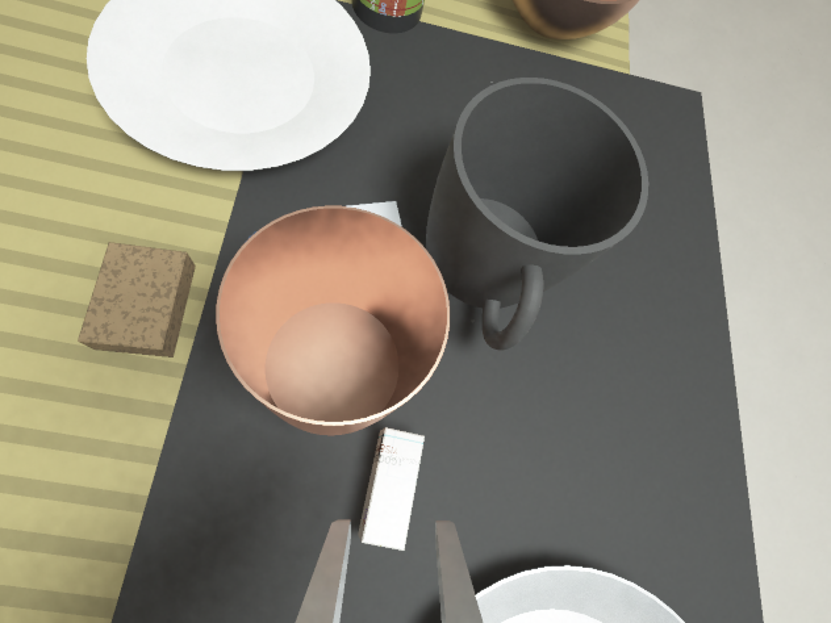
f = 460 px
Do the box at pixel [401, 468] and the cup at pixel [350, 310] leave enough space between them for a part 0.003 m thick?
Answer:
yep
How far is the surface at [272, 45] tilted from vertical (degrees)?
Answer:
90
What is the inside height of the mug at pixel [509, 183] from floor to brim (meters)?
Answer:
0.098
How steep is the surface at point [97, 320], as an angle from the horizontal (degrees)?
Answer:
0
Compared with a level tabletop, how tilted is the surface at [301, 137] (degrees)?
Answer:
21
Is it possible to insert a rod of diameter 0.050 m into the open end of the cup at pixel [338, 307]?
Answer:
yep
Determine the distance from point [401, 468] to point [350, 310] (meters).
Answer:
0.099
